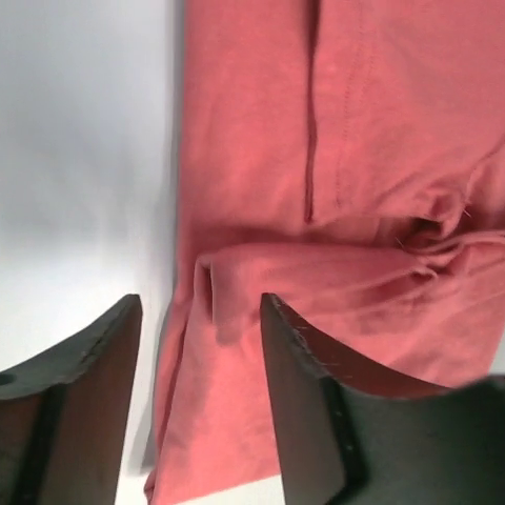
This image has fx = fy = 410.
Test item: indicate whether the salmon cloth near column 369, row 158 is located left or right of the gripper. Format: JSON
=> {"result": "right"}
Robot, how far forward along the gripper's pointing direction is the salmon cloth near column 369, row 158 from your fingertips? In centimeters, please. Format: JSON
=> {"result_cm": 7.5}
